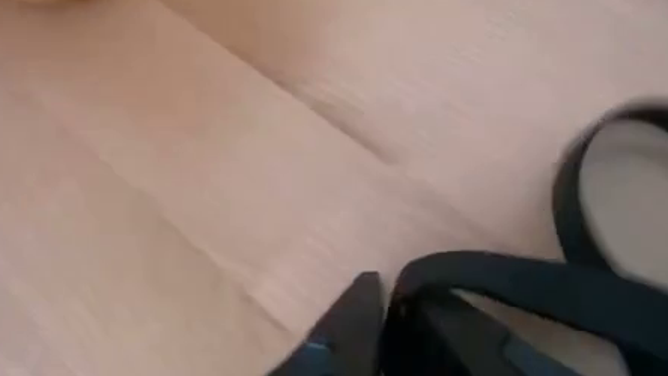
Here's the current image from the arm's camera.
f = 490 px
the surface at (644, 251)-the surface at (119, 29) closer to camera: the surface at (644, 251)
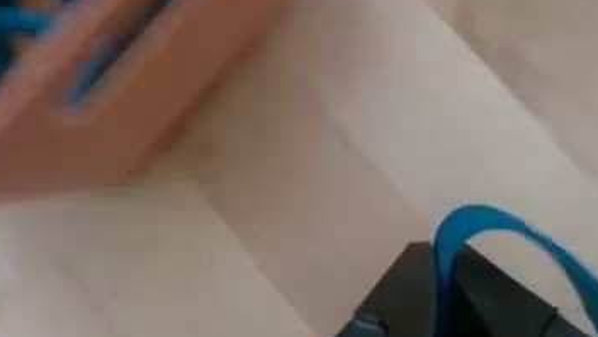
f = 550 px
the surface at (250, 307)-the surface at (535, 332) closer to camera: the surface at (535, 332)
